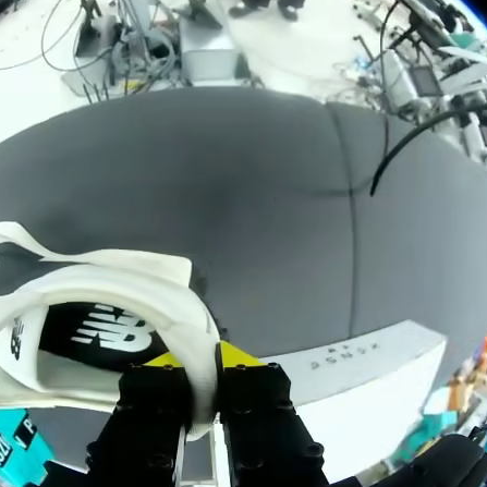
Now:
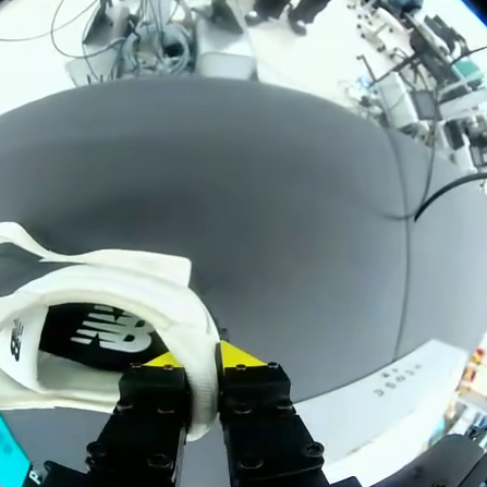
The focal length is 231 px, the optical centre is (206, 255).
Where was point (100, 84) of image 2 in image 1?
[64, 113]
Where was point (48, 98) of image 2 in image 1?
[31, 127]
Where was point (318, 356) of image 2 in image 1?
[240, 318]
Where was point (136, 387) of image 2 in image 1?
on the gripper
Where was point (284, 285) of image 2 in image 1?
[195, 251]
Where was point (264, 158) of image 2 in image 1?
[175, 151]
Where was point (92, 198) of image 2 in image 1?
[60, 197]
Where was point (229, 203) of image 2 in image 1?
[146, 189]
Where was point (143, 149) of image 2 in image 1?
[90, 159]
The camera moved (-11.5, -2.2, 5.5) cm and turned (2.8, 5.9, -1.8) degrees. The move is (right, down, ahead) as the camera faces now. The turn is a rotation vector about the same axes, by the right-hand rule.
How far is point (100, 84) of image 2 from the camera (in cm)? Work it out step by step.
Match in image 1: (64, 113)
Lens distortion: too large to triangulate
Depth ≈ 17.5 cm
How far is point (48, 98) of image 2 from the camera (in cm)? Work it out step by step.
Match in image 1: (31, 127)
Lens distortion: too large to triangulate
Depth ≈ 16.7 cm
